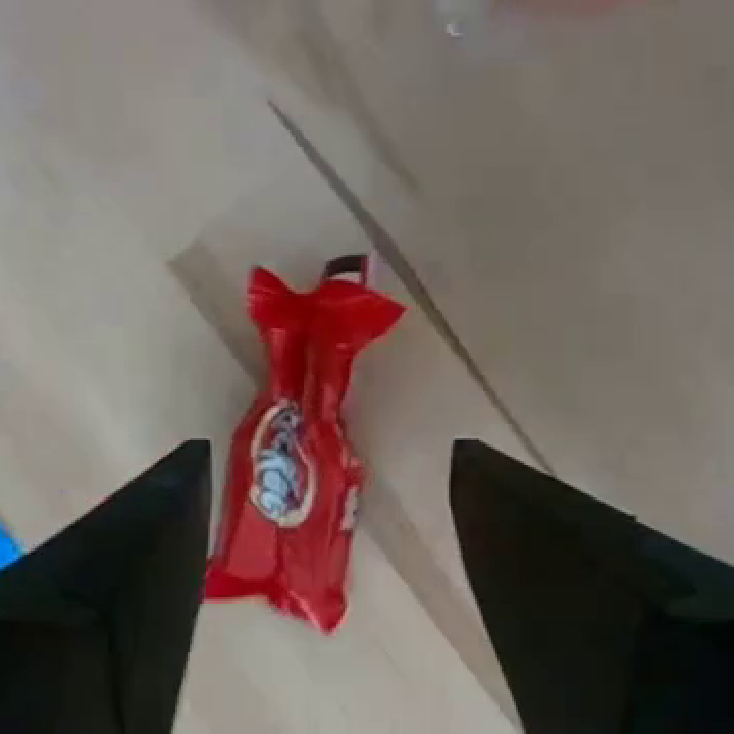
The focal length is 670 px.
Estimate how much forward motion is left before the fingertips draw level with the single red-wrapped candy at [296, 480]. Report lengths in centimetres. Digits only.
3.5
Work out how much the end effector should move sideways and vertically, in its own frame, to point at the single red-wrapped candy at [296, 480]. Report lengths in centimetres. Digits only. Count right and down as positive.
-0.8, 2.1
